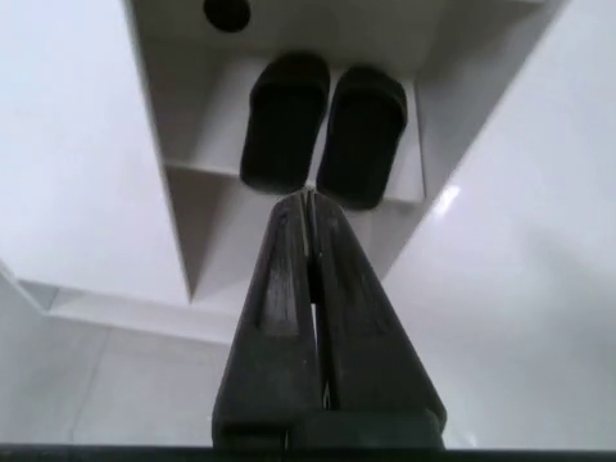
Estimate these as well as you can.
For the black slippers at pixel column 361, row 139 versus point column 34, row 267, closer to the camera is the black slippers at pixel column 361, row 139.
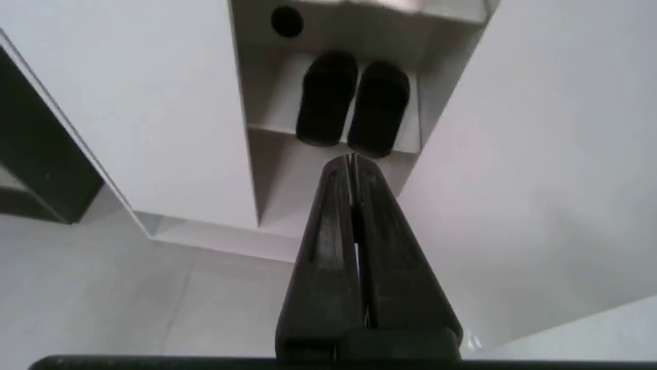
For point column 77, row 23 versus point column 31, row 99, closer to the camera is point column 77, row 23.
